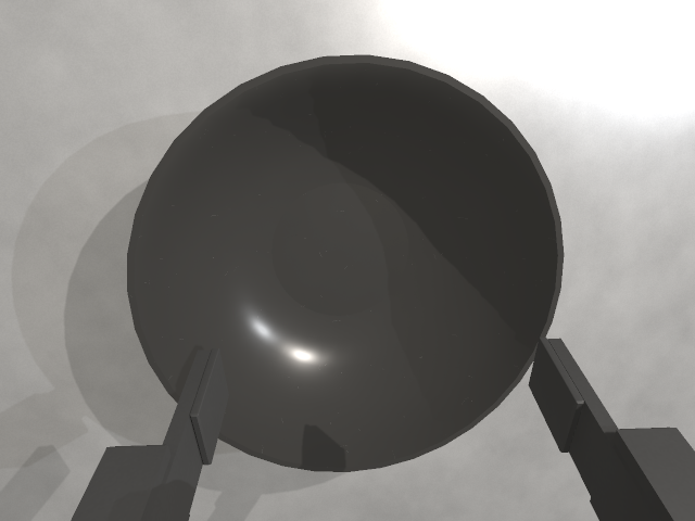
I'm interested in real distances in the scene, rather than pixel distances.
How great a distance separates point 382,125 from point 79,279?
7.38 inches

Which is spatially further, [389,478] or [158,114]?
[389,478]

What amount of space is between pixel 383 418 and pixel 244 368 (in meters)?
0.082

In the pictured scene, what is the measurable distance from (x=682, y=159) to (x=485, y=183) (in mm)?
142

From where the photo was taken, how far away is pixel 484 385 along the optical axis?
25.3 cm

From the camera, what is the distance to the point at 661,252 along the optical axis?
1.009ft

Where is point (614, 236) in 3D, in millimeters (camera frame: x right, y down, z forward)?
(168, -15, 300)

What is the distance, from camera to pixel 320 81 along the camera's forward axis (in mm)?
208

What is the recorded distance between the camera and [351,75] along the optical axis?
0.205m

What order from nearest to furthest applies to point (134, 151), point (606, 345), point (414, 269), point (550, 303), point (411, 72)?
point (411, 72) → point (550, 303) → point (134, 151) → point (414, 269) → point (606, 345)

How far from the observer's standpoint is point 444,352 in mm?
277

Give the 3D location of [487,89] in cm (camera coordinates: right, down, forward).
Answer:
(7.7, -9.5, 26.5)

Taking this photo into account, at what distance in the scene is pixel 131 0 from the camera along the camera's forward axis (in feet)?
0.762

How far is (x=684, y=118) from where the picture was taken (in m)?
0.284

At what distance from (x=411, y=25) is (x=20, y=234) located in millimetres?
237

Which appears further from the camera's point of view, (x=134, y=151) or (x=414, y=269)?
(x=414, y=269)

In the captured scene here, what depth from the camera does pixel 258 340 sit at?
0.897ft
